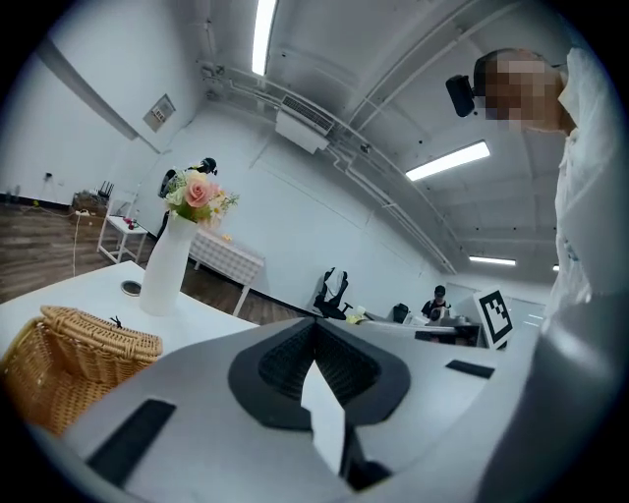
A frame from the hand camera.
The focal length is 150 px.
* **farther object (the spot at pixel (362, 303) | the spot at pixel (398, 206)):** spot at pixel (362, 303)
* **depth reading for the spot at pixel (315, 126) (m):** 1.84
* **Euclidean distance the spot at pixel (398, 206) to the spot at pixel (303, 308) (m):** 2.62
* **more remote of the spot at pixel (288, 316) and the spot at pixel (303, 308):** spot at pixel (303, 308)
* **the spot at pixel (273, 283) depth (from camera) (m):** 2.49
